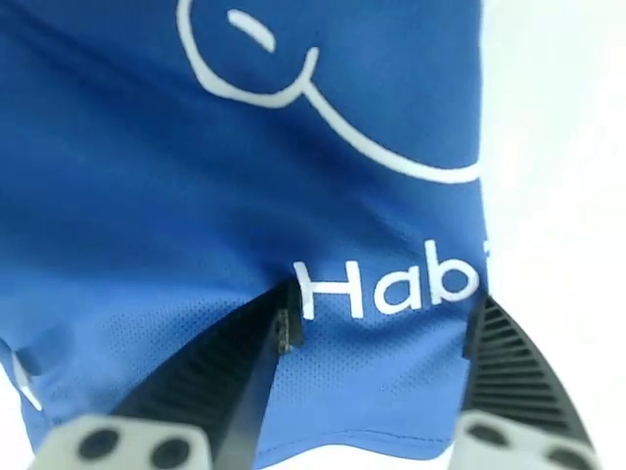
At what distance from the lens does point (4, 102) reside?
0.360 feet

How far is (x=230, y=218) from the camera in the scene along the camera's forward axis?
4.96 inches

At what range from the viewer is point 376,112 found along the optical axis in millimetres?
110

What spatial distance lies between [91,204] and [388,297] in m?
0.09

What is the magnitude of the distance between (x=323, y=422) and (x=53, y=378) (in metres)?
0.09

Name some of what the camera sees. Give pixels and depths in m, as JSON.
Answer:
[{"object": "blue shirt", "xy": [245, 166], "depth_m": 0.119}]

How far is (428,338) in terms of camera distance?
138 millimetres

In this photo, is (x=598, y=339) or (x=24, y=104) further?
(x=598, y=339)

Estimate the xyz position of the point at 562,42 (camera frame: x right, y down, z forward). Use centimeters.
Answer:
(5.7, -4.6, 10.5)

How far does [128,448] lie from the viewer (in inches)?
2.84

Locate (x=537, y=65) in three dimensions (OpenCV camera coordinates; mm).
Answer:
(52, -41, 107)

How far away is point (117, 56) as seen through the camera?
106 millimetres

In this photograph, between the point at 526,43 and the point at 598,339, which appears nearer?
the point at 526,43

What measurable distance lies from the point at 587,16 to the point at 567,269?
0.228 feet

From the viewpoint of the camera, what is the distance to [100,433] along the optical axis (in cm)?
7.5

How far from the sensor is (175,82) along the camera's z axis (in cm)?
10.9

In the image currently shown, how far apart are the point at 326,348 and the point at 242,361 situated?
1.74 inches
